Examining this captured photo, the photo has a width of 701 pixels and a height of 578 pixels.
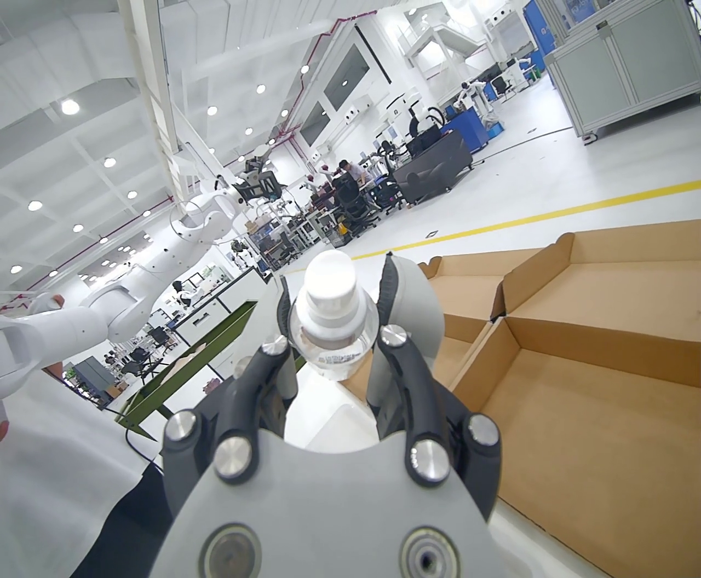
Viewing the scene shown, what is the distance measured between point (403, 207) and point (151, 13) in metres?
4.18

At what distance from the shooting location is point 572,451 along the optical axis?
25.8 cm

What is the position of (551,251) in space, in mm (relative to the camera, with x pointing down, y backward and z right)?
(-52, -429, 368)

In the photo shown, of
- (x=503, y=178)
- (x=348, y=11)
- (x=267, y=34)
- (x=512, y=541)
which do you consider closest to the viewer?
(x=512, y=541)

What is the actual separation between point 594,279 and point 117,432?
998 mm

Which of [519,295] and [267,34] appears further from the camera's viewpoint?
[267,34]

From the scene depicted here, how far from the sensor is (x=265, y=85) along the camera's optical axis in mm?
6392

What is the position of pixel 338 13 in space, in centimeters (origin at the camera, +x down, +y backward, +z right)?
(-546.0, -498.1, 3.5)

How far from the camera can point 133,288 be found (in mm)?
580

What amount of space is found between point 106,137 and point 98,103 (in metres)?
0.83

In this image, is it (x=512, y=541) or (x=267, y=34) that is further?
(x=267, y=34)

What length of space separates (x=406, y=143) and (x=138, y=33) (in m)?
3.85

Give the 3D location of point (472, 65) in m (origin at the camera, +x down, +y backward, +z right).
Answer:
(-4.980, -5.638, 3.108)

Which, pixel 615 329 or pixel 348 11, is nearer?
pixel 615 329

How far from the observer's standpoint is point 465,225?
2.35m

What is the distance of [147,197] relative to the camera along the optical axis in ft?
23.42

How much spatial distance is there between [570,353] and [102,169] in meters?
7.46

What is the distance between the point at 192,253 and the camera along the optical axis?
621 millimetres

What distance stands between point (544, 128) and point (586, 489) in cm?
431.9

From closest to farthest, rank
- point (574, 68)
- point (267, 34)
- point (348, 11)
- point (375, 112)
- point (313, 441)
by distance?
point (313, 441)
point (574, 68)
point (267, 34)
point (348, 11)
point (375, 112)

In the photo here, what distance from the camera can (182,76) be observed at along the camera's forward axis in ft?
13.44

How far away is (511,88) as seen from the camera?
5273 mm

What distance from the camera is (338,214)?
534.8 cm
